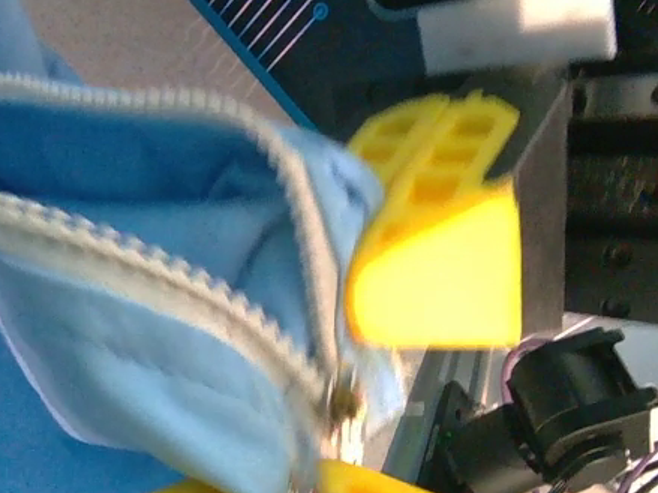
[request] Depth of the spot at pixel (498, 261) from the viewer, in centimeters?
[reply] 11.7 cm
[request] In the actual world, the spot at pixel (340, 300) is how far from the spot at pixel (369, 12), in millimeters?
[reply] 644 mm
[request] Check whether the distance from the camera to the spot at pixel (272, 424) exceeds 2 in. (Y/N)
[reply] Y
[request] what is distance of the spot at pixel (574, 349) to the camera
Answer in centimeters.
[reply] 40.1 cm
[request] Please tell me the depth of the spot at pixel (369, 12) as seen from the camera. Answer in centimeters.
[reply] 68.8 cm
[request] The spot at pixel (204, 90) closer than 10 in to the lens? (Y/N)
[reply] N
